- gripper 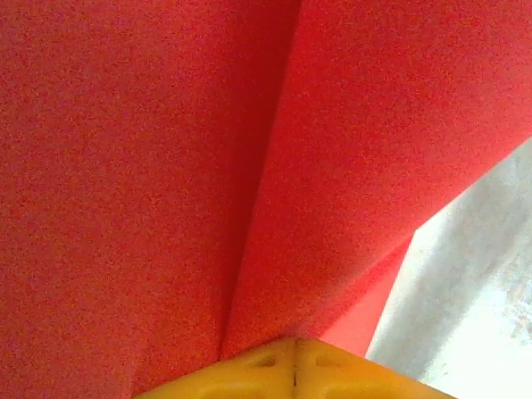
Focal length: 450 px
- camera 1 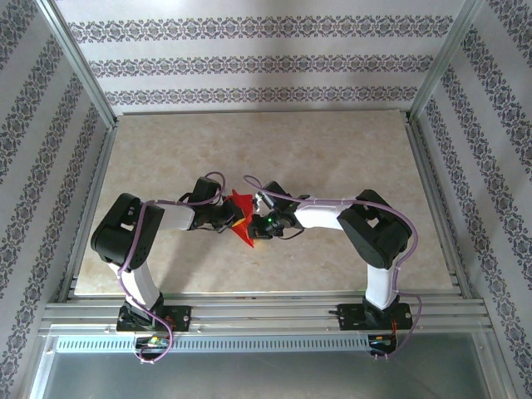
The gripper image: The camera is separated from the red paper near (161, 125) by 6 centimeters.
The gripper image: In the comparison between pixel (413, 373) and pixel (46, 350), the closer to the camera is pixel (46, 350).
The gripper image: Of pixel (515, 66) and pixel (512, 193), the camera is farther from pixel (512, 193).
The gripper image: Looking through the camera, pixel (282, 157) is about 8 centimeters away.
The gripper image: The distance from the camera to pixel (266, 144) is 7 centimeters.
